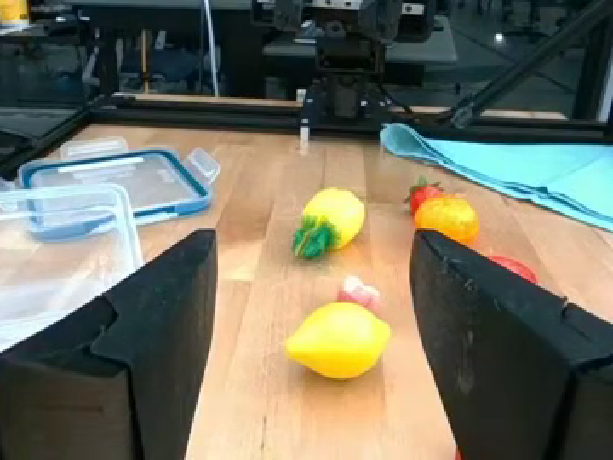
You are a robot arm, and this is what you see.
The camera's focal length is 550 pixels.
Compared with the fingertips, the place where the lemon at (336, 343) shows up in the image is lower.
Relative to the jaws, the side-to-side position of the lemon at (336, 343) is 2.9 cm to the right.
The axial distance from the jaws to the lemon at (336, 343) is 16.3 cm.
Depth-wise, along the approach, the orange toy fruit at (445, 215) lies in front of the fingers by 32.7 cm.
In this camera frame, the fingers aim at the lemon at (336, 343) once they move down.
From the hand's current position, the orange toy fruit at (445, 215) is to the right.
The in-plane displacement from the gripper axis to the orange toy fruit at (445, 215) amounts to 13.9 cm to the right and 14.9 cm down.
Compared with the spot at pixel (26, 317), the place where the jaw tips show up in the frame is higher.
